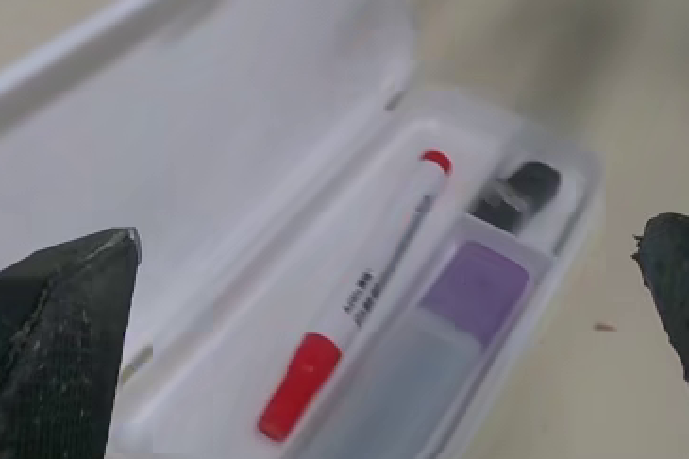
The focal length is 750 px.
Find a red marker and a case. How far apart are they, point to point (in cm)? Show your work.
Red marker: pixel (323, 346), depth: about 23.0 cm
Case: pixel (235, 114), depth: about 24.7 cm
Gap across the image: about 7.9 cm
Depth gap = 24.7 - 23.0 = 1.7 cm
Distance = sqrt(gap across the image^2 + depth gap^2) = sqrt(7.9^2 + 1.7^2) = 8.1 cm
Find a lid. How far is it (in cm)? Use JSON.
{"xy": [185, 114], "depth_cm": 23.1}
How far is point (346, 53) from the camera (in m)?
0.288
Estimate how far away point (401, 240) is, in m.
0.270
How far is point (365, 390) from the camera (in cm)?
23.2
